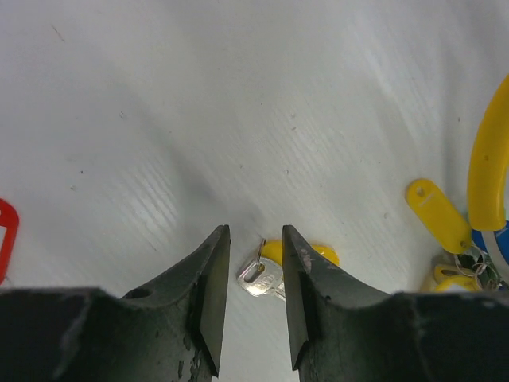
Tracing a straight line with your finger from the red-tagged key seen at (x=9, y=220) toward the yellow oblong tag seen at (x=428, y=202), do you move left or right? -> right
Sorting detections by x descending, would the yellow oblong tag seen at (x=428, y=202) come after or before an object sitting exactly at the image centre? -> before
